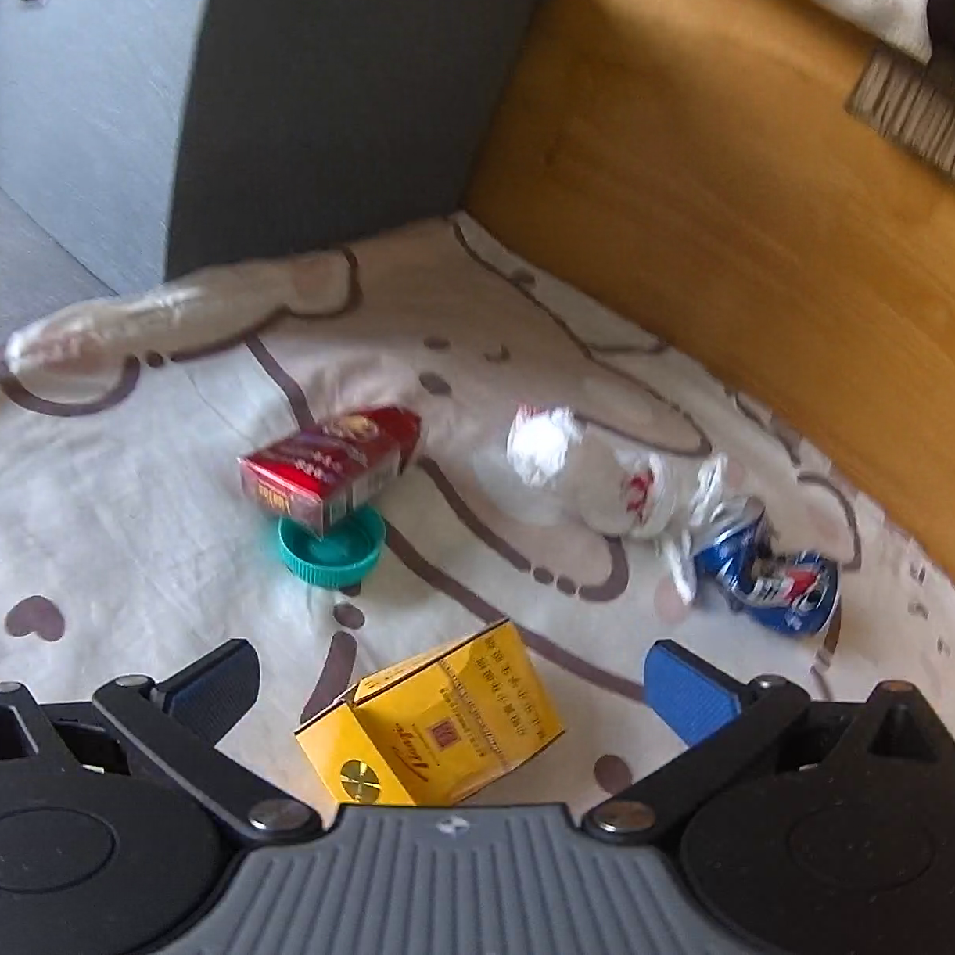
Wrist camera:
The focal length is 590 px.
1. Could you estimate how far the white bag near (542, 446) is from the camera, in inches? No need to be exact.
11in
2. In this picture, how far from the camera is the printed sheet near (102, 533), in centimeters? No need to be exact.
23cm
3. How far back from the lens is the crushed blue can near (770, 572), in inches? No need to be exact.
12in
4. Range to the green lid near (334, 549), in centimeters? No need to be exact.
26cm
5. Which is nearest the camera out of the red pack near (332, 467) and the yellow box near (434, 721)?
the yellow box
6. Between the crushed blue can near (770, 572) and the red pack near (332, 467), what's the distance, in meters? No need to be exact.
0.26m
